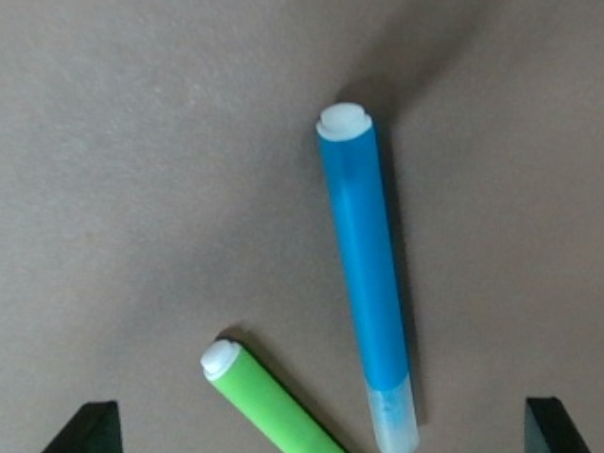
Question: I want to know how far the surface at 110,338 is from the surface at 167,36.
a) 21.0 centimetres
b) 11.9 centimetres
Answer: b) 11.9 centimetres

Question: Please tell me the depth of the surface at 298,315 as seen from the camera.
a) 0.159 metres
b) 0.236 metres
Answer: b) 0.236 metres

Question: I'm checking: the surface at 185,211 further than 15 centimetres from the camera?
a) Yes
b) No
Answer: a) Yes

